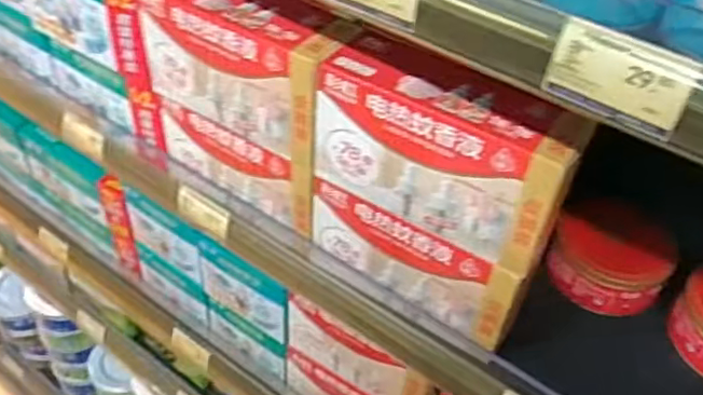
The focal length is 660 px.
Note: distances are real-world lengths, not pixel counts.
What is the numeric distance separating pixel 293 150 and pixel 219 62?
0.090 m

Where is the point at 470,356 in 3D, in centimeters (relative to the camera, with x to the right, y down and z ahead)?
(9.8, 13.1, 54.7)

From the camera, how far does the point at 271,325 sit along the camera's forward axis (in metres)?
0.749

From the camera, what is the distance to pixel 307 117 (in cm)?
49.9

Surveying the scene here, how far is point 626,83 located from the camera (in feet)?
1.043

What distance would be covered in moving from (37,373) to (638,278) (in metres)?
1.426

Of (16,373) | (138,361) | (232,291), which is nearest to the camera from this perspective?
(232,291)

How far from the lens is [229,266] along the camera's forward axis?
0.720 m

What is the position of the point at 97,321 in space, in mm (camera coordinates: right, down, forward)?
(-443, 215, 1157)

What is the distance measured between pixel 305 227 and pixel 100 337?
0.740 metres

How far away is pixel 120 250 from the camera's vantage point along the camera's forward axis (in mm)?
906

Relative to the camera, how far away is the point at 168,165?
0.669 meters

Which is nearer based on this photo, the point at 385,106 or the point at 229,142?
the point at 385,106

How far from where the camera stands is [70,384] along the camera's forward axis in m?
1.452

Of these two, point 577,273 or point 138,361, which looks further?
point 138,361

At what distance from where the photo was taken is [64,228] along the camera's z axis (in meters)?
1.005

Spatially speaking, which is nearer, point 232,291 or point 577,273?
point 577,273

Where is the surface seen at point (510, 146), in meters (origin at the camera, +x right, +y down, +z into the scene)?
(0.099, -0.032, 0.412)

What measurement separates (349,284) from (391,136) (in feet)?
0.618

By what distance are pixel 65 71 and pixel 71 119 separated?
0.195 ft

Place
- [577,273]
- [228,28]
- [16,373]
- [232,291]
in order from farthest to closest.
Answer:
[16,373] > [232,291] > [577,273] > [228,28]

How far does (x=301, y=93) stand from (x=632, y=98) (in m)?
0.244

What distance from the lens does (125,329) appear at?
1100mm
